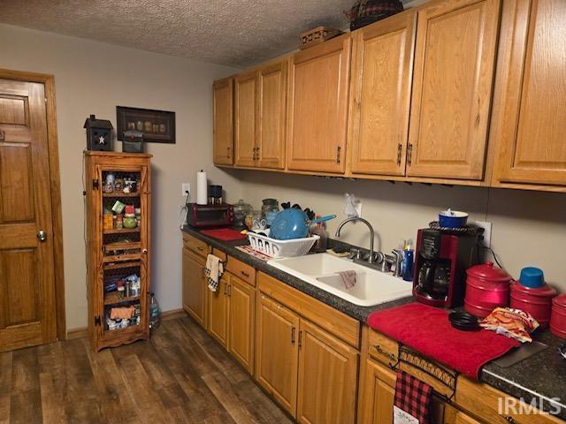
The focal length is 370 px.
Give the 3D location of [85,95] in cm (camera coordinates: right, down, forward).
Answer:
(-159, -93, 296)

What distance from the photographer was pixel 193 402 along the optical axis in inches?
91.9

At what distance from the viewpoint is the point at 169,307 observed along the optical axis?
3.55 m

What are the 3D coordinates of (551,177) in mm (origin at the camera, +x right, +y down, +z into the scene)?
(928, -118, 1275)

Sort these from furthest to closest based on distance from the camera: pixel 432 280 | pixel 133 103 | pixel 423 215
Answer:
pixel 133 103 > pixel 423 215 > pixel 432 280

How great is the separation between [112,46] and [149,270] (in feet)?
6.13

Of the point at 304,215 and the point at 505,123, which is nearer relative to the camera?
the point at 505,123

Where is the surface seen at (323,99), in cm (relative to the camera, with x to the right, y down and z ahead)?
(24, -68, 221)

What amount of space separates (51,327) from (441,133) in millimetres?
3221

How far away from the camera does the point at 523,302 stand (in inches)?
57.7

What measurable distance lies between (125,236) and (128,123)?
97 cm

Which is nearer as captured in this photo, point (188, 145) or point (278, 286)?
point (278, 286)

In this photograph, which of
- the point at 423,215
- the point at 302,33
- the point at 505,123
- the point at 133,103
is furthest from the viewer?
the point at 133,103

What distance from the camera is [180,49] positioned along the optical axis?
3094 millimetres

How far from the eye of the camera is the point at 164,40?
288 centimetres

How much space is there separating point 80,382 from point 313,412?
1661mm

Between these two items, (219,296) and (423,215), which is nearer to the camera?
(423,215)

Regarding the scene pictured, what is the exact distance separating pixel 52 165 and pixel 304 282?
89.4 inches

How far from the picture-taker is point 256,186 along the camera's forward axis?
364 centimetres

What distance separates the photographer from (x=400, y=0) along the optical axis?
201cm

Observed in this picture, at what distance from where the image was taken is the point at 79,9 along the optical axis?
7.66 feet

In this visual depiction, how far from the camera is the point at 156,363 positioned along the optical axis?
2762 millimetres

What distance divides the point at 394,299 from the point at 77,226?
2603 millimetres
